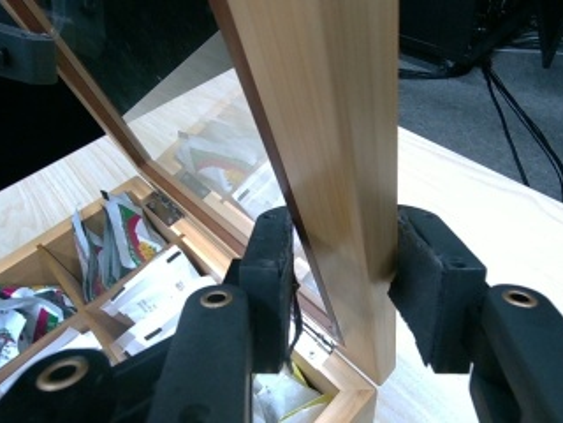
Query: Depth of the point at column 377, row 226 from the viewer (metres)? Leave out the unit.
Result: 0.079
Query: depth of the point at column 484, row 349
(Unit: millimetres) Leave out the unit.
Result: 67
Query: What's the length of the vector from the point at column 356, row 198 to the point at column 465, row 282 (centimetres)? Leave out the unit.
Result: 2.6
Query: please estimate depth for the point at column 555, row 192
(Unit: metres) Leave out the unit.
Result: 1.087
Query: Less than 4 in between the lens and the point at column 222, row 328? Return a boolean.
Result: true
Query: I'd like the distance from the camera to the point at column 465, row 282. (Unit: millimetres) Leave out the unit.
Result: 70
